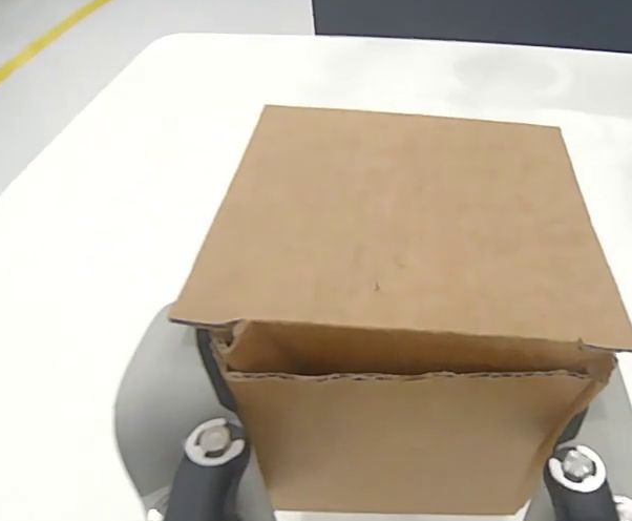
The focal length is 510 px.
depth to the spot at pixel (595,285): 8.9 centimeters.
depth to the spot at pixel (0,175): 175.7 centimeters.
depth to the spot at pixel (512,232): 10.2 centimeters.
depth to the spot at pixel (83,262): 34.4 centimeters.
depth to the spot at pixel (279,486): 12.1 centimeters.
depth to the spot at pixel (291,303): 8.9 centimeters.
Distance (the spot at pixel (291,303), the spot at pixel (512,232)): 4.9 centimeters.
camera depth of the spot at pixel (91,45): 248.1 centimeters.
